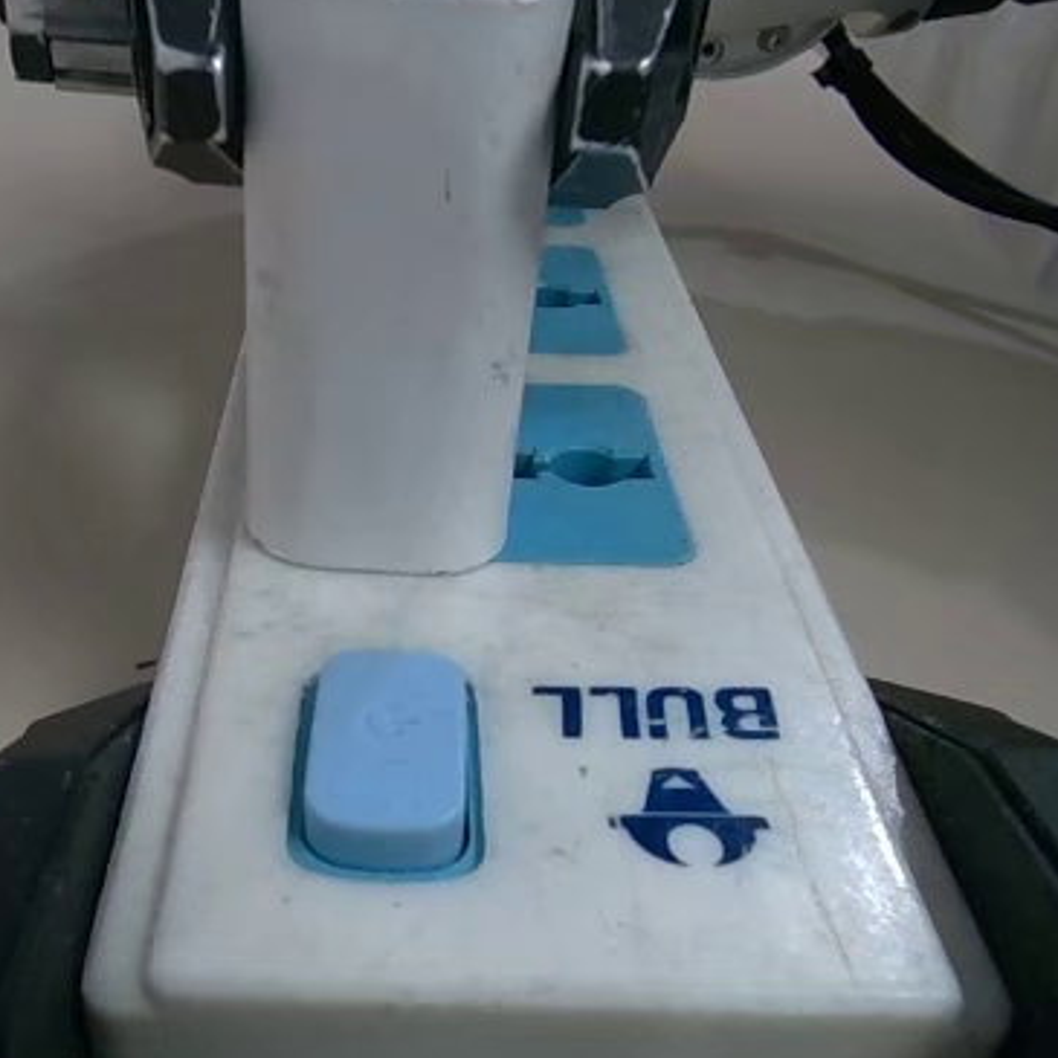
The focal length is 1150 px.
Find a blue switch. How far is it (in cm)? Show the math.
Position in the image: (389, 734)
Edges: (302, 762), (471, 762)
Size in the image = 471 - 302 = 169 px
Real size ≈ 1.1 cm
Distance from the camera = focal length · real size / size in the image = 1150 · 1.1 / 169 = 7.5 cm
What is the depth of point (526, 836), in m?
0.077
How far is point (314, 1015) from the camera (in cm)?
6.9
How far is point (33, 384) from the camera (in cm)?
18.0
